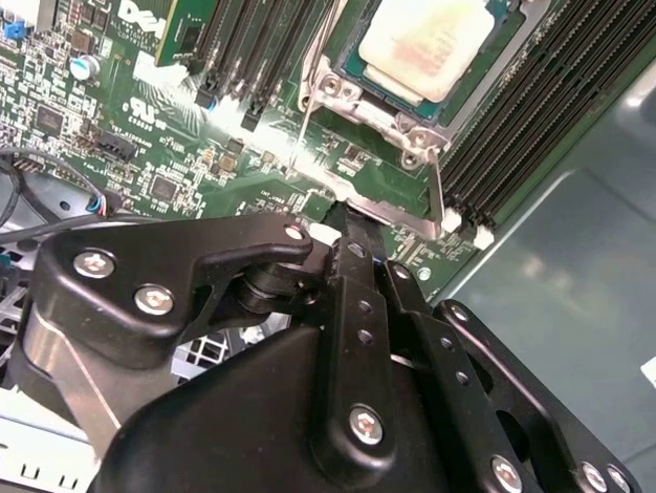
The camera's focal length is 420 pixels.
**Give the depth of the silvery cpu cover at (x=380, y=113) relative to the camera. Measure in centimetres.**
Approx. 18.3 cm

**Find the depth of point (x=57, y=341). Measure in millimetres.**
Approx. 65 mm

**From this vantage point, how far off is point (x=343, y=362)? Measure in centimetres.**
Approx. 7.2 cm

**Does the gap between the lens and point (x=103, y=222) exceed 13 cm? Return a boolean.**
True

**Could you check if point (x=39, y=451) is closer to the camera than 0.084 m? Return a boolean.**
False

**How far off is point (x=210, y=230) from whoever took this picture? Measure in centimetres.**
Approx. 9.6 cm

